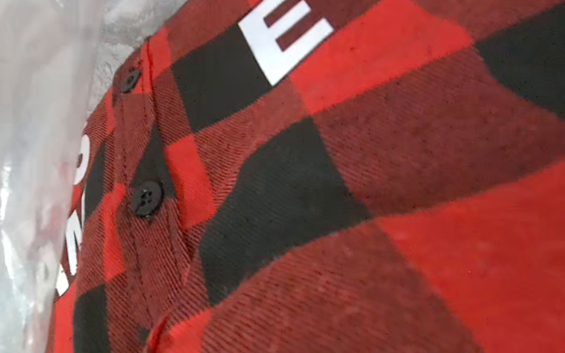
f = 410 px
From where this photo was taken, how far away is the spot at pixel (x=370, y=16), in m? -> The range from the camera to the spot at pixel (x=370, y=16) is 0.137 metres.
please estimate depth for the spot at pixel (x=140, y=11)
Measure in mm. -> Along the camera's viewing axis, the spot at pixel (x=140, y=11) is 237 millimetres out.
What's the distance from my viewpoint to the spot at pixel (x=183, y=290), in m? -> The camera sees the spot at pixel (x=183, y=290) at a depth of 0.117 metres.
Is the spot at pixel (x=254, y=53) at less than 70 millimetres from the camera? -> nope
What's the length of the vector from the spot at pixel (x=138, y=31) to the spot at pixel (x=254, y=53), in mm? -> The direct distance between the spot at pixel (x=138, y=31) and the spot at pixel (x=254, y=53) works out to 114 millimetres.
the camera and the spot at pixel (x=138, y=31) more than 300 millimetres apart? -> nope
